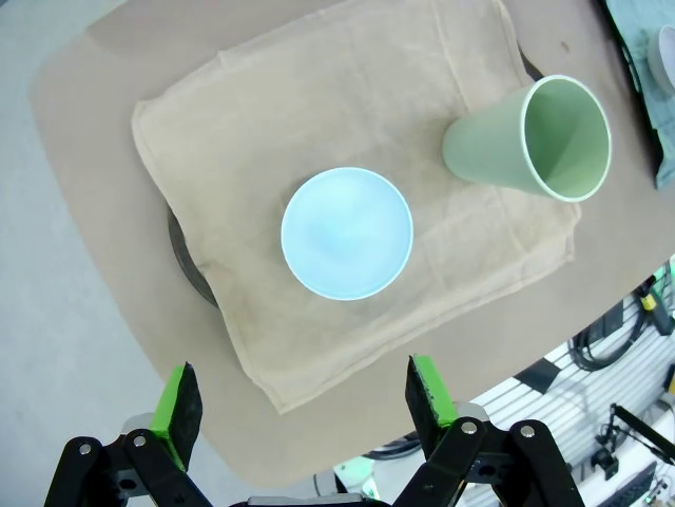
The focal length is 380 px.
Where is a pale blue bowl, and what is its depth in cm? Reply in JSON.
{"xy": [346, 233], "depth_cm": 36.9}
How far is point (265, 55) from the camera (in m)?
0.336
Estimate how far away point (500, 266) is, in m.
0.387
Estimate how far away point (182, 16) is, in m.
0.318
